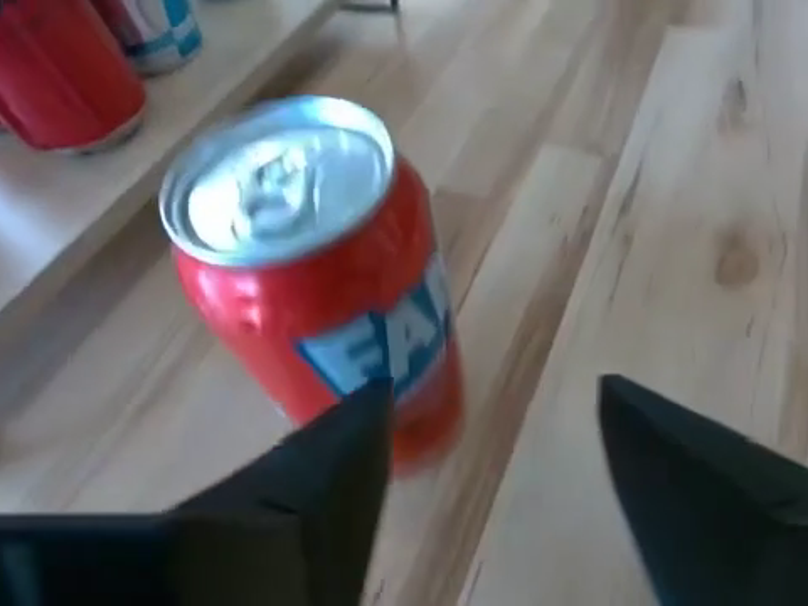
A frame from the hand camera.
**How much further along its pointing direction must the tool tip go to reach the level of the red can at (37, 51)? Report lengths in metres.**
~0.159 metres.

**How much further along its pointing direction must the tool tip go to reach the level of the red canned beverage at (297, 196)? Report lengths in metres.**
~0.024 metres.

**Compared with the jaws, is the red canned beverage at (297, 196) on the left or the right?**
Left.

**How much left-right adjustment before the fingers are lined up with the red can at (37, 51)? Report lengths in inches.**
Left by 7.4 inches.

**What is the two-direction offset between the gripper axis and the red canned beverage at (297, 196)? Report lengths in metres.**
Left by 0.044 metres; up by 0.038 metres.

